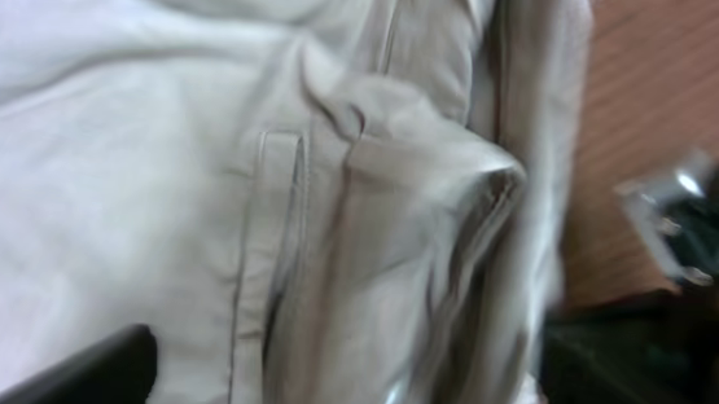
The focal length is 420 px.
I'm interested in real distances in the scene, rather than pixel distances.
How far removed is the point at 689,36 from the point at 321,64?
0.247 metres

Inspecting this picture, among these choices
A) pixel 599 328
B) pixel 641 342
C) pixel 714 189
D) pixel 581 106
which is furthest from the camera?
pixel 581 106

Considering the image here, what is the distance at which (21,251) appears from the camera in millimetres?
223

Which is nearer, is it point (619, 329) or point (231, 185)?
point (619, 329)

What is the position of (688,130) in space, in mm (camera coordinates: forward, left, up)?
(277, -217, 47)

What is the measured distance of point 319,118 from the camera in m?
0.256

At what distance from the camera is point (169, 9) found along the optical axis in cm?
23.3

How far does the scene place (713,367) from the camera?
159mm

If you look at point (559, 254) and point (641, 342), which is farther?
point (559, 254)

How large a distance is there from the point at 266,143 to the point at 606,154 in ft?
0.691

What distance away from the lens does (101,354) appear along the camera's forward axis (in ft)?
0.246

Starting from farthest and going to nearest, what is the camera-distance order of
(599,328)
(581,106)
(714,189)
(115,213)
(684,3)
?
(684,3) → (581,106) → (115,213) → (599,328) → (714,189)

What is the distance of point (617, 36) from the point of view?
0.884 ft

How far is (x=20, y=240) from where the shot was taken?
0.223 metres

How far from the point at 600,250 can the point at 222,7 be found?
0.268 m

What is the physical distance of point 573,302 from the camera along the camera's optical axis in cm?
25.3

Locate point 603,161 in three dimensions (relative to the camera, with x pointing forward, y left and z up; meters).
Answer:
(0.262, -0.151, 0.025)

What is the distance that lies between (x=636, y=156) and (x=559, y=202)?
0.214 feet

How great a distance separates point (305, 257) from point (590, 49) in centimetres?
21.9

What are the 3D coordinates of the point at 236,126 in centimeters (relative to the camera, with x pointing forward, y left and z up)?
(24.9, 7.3, 4.5)

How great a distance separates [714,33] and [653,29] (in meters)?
0.049

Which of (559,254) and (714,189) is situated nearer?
(714,189)

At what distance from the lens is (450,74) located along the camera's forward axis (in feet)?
0.864
